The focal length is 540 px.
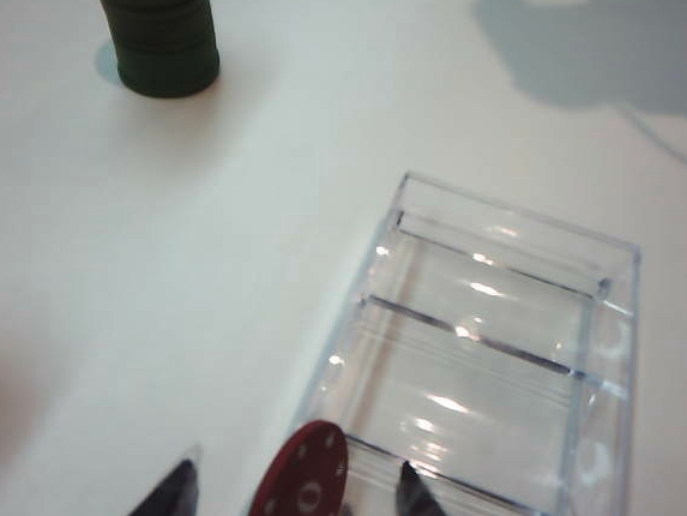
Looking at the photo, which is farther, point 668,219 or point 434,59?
point 434,59

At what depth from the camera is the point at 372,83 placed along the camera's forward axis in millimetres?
235

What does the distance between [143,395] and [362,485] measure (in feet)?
0.21

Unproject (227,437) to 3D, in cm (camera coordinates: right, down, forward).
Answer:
(-3.1, 4.8, 14.6)

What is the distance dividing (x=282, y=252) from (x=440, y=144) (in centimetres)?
8.2

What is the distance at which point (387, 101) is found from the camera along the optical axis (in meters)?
0.23

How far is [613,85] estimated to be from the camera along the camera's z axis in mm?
248

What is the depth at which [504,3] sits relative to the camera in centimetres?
27.9

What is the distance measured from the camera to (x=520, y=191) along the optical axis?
0.21 meters

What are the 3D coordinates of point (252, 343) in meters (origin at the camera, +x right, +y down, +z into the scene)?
(-0.027, 0.026, 0.162)

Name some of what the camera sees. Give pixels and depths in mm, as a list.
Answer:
- chip (302, 498): 115 mm

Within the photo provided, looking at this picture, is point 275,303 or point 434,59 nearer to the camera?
point 275,303

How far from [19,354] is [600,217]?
0.646 feet

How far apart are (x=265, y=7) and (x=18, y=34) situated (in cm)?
10.6

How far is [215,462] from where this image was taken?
142 mm

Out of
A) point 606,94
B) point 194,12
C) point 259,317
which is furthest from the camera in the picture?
point 606,94

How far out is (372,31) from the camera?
10.06 inches

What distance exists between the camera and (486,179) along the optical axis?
0.21 meters
